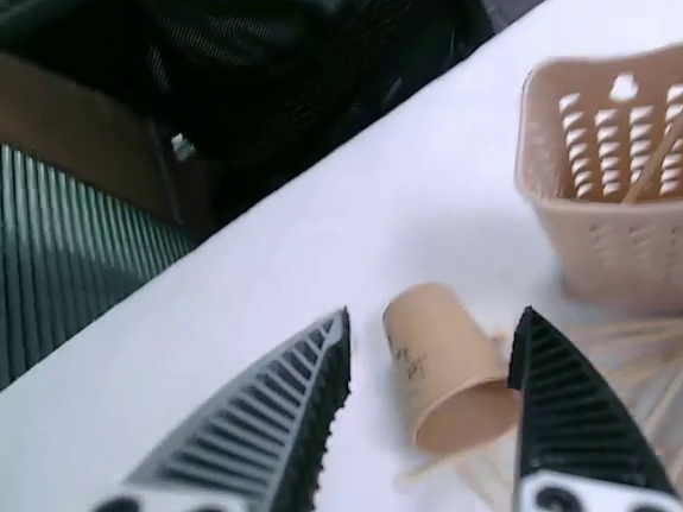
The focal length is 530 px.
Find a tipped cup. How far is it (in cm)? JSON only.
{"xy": [446, 371], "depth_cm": 28.7}
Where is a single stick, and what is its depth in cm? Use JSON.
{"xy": [671, 138], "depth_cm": 24.3}
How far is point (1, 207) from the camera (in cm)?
84.3
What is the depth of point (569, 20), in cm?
43.6
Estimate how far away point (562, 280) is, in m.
0.355
